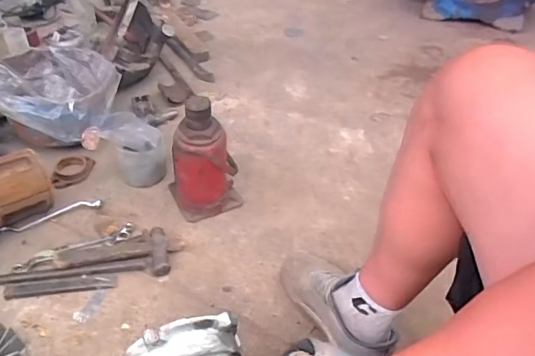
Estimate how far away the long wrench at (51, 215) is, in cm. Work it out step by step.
Edges: (1, 231), (102, 200)
True size across the view: about 24.8 cm
Size in the image = sqrt((102 - 1)^2 + (231 - 200)^2) = 106 px
Focal length: about 460 px
Depth = focal length * true size / size in the image = 460 * 24.8 / 106 = 107.6 cm
